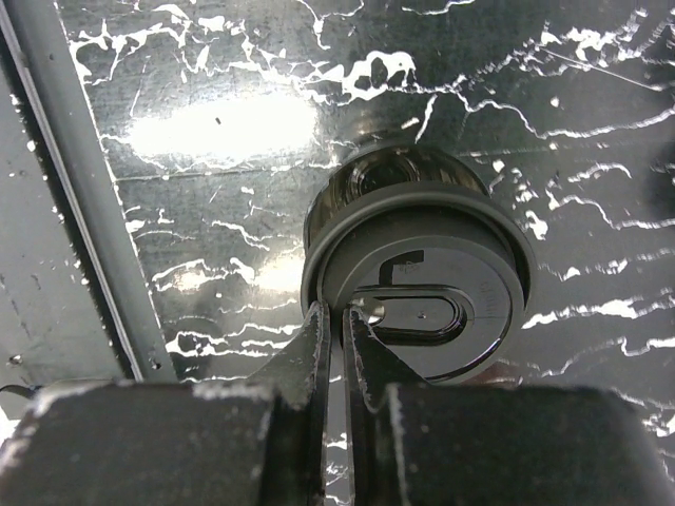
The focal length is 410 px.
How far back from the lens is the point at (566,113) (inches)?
Looks like 10.0 inches.
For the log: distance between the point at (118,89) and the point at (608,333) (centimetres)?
39.3 centimetres or so.
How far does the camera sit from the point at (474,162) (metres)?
0.269 metres from the camera.
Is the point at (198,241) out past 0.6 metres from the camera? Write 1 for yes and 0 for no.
0
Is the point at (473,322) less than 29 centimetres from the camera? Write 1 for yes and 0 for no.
1
